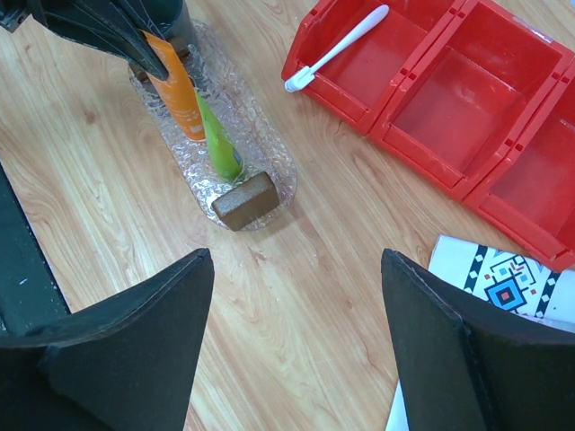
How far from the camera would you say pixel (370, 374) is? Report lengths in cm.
About 39.5 cm.
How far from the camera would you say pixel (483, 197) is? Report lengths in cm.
About 38.0 cm.
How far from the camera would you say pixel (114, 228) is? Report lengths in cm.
About 43.7 cm.
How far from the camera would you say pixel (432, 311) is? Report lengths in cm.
About 8.9 cm.
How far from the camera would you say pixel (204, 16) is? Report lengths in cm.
About 48.8 cm.
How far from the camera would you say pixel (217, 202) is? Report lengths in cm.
About 35.3 cm.
